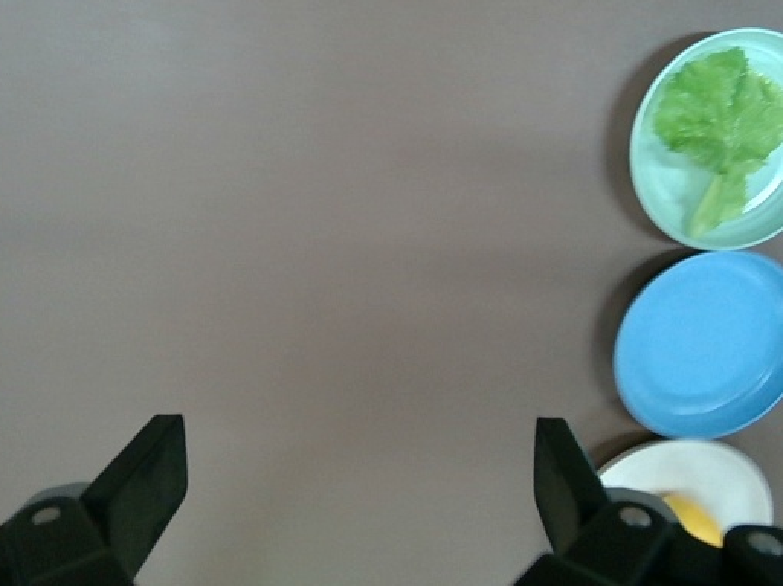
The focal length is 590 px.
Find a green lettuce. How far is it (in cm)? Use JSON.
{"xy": [722, 113], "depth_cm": 52.3}
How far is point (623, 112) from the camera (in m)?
0.54
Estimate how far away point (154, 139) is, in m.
0.51
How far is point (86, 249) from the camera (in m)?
0.52
